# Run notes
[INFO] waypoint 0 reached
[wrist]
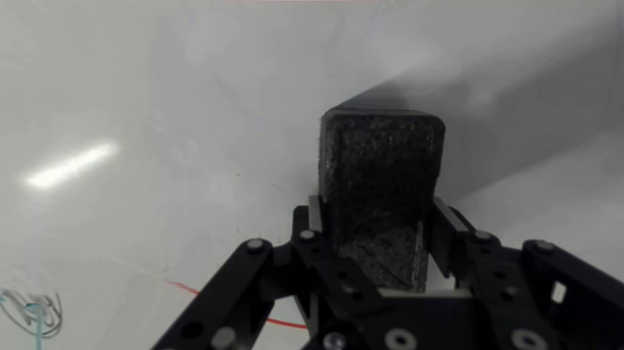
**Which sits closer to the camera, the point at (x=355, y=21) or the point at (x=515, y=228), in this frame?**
Closer: the point at (x=355, y=21)

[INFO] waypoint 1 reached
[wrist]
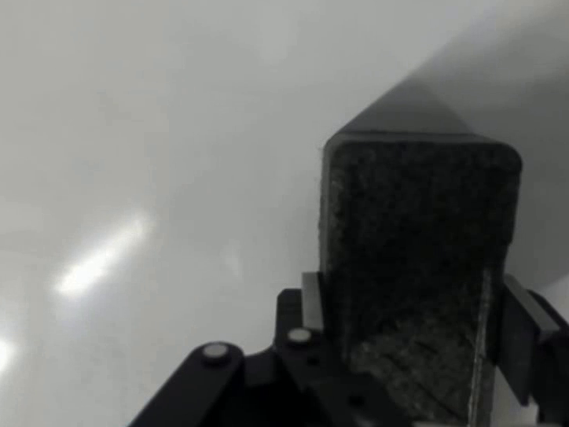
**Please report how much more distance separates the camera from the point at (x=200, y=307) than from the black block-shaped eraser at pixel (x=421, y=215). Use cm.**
Around 3.7 cm, I think.

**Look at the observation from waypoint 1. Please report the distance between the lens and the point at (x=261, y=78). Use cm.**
Roughly 15.9 cm from the viewpoint.

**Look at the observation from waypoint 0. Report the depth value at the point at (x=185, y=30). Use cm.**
Maybe 16.3 cm.

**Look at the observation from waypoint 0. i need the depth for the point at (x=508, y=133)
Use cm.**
Looks like 17.8 cm.

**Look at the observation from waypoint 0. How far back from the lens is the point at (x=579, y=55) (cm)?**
Estimated at 16.3 cm.

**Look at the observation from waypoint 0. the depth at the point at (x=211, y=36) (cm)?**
Roughly 16.4 cm from the viewpoint.

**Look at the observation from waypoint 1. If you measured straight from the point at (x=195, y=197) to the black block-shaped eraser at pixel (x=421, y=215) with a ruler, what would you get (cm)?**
Roughly 6.9 cm.

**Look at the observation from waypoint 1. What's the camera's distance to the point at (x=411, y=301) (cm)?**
Somewhere near 14.2 cm.

